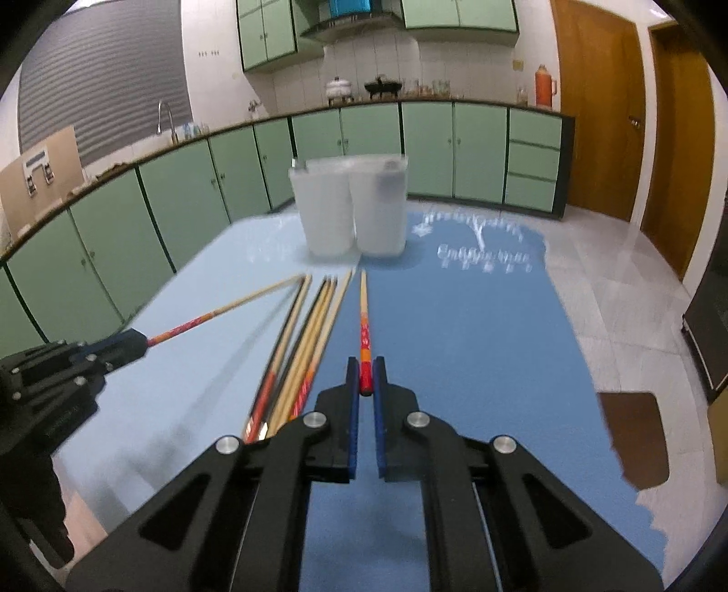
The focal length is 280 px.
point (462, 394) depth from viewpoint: 0.20 m
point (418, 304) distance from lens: 0.29 m
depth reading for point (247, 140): 1.59 m
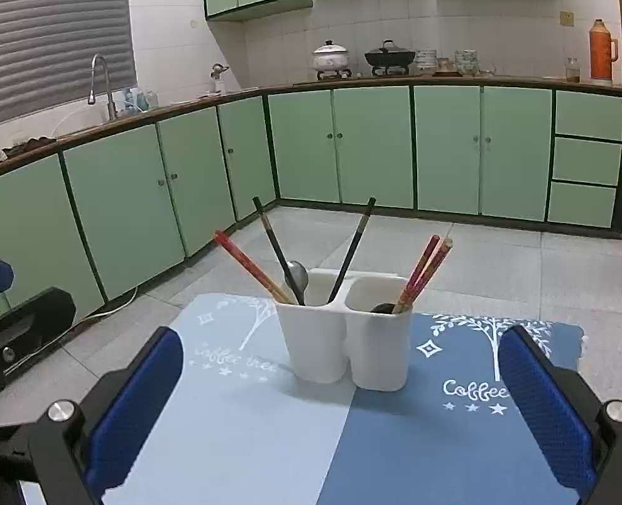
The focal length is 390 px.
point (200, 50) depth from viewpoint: 2.36 m
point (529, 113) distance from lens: 1.54 m
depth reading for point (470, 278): 1.51 m
